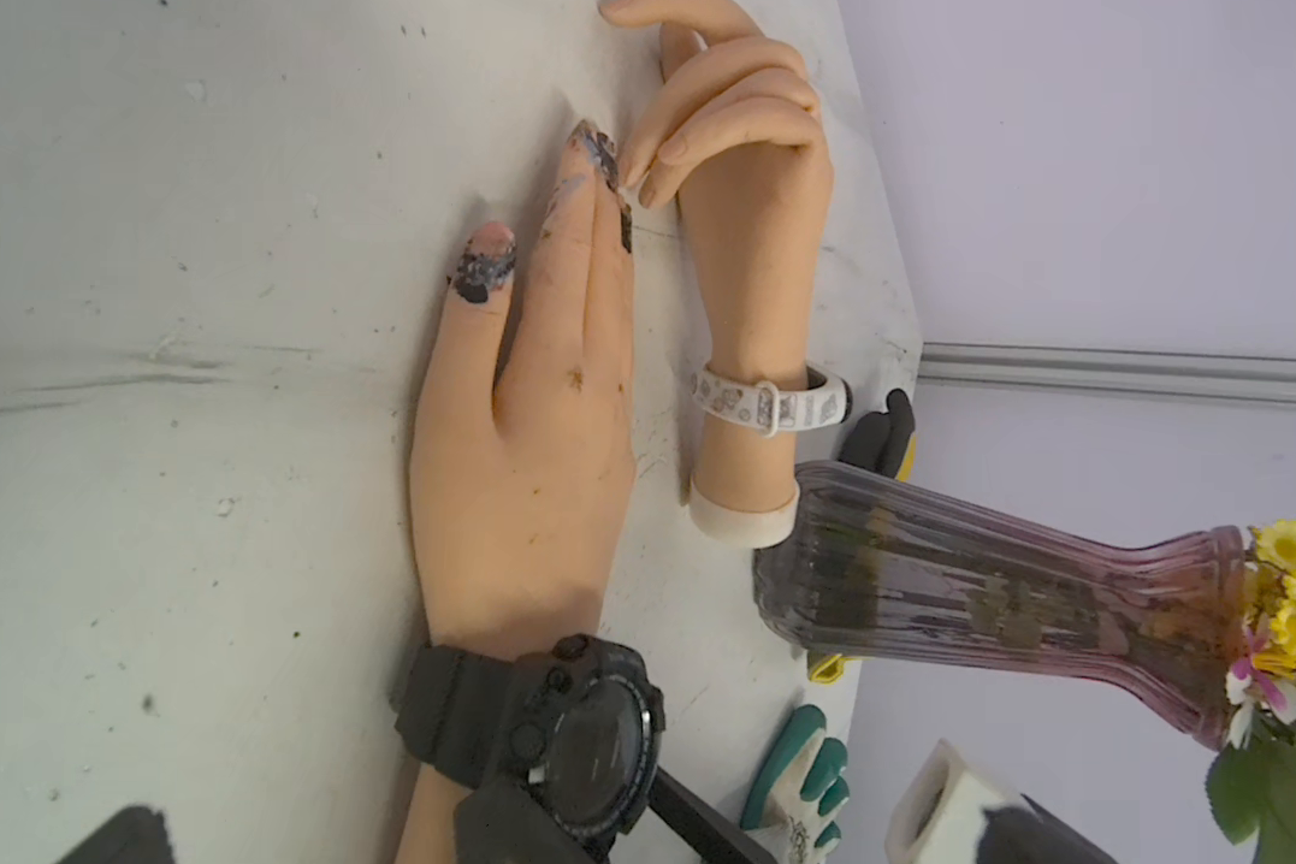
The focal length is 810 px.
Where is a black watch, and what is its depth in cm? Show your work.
Location: (556, 718)
Edges: (416, 654), (655, 769)
Span in pixels = √((655 - 416)² + (769 - 654)²) = 265 px
Real span ≈ 7.1 cm
Depth = focal length × real span / span in pixels = 810 × 7.1 / 265 = 21.7 cm
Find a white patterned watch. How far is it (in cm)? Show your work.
Location: (764, 408)
Edges: (698, 403), (847, 398)
Span in pixels = √((847 - 698)² + (403 - 398)²) = 149 px
Real span ≈ 6.0 cm
Depth = focal length × real span / span in pixels = 810 × 6.0 / 149 = 32.6 cm
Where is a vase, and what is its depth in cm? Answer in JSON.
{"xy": [901, 573], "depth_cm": 44.1}
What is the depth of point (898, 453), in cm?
58.5
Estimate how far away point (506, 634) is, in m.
0.229
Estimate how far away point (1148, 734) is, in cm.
65.0
